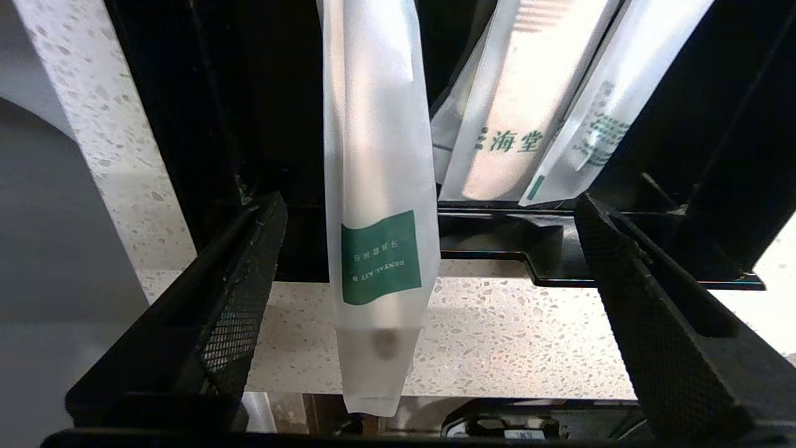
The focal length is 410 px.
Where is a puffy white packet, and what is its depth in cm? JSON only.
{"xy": [659, 22], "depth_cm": 11.4}
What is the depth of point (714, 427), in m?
0.065
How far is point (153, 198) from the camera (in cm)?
18.5
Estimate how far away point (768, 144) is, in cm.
13.5
